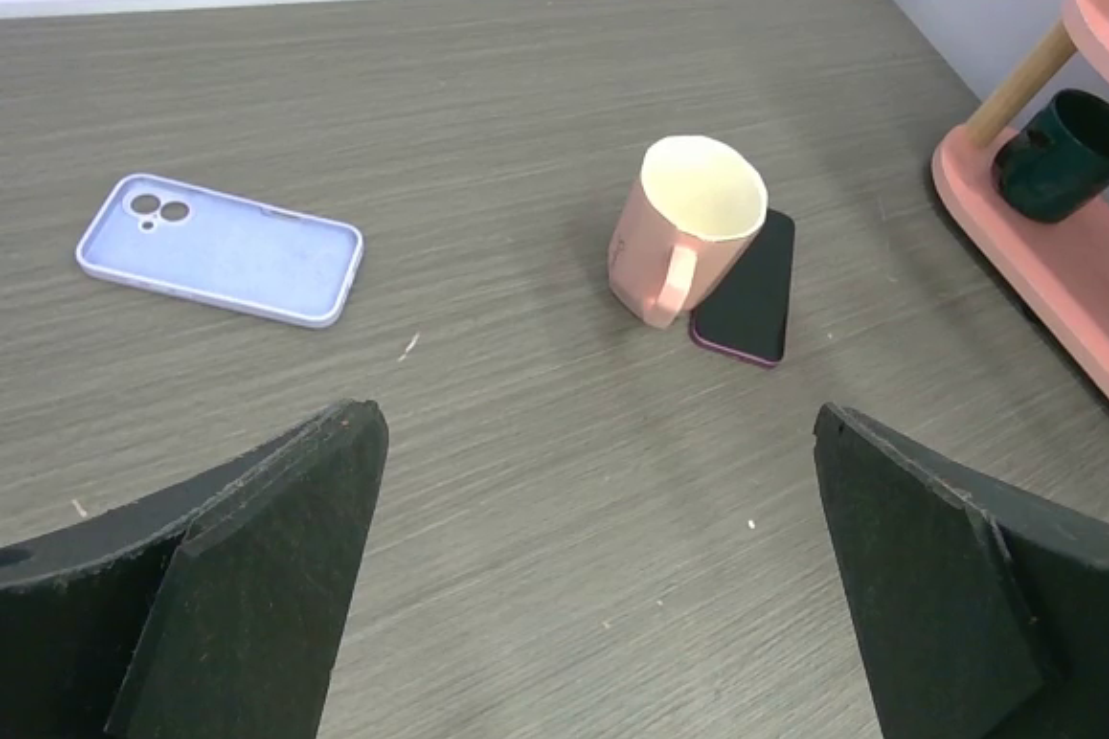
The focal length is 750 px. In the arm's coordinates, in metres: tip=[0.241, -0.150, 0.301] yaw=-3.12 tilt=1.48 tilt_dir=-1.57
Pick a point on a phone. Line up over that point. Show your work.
Phone: pixel (167, 238)
Spot straight below the gripper: (453, 675)
Offset right in the picture ≈ -0.201 m
Offset up in the picture ≈ 0.235 m
Picture right, in the arm's axes = (cos(yaw), sin(yaw)) = (cos(-3.12), sin(-3.12)) = (-1.000, -0.022)
Picture up, in the arm's axes = (-sin(yaw), cos(yaw)) = (0.022, -1.000)
Move = offset right × picture right + offset up × picture up = -0.201 × (-1.000, -0.022) + 0.235 × (0.022, -1.000) = (0.206, -0.231) m
Goal = tip + move = (0.241, -0.150) + (0.206, -0.231) = (0.447, -0.381) m
Length of the move = √(0.206² + (-0.231)²) = 0.310 m
Already lined up (within 0.02 m)? 0.310 ≥ 0.02, so no
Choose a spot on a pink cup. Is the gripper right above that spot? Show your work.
Pink cup: pixel (696, 209)
Spot straight below the gripper: (453, 675)
Offset right in the picture ≈ 0.112 m
Offset up in the picture ≈ 0.258 m
Picture right, in the arm's axes = (cos(yaw), sin(yaw)) = (cos(-3.12), sin(-3.12)) = (-1.000, -0.022)
Picture up, in the arm's axes = (-sin(yaw), cos(yaw)) = (0.022, -1.000)
Move = offset right × picture right + offset up × picture up = 0.112 × (-1.000, -0.022) + 0.258 × (0.022, -1.000) = (-0.106, -0.260) m
Goal = tip + move = (0.241, -0.150) + (-0.106, -0.260) = (0.135, -0.410) m
Length of the move = √((-0.106)² + (-0.260)²) = 0.281 m
Lined up (within 0.02 m)? 0.281 ≥ 0.02, so no
